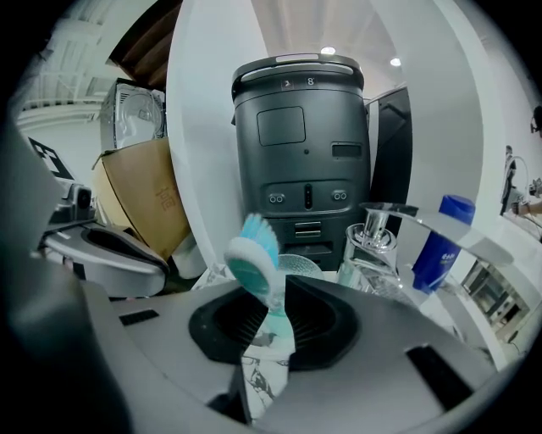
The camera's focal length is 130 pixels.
the tall black appliance seen at (x=300, y=145) or the cup seen at (x=300, y=265) farther away:
the tall black appliance
farther of the surface at (x=244, y=196) and the surface at (x=277, y=167):
the surface at (x=244, y=196)
the surface at (x=192, y=254) z-depth:
770 mm
depth of the surface at (x=203, y=191):
490 mm
which farther the surface at (x=245, y=130) vs the surface at (x=196, y=279):
the surface at (x=196, y=279)
distance camera to the surface at (x=182, y=237):
513 mm
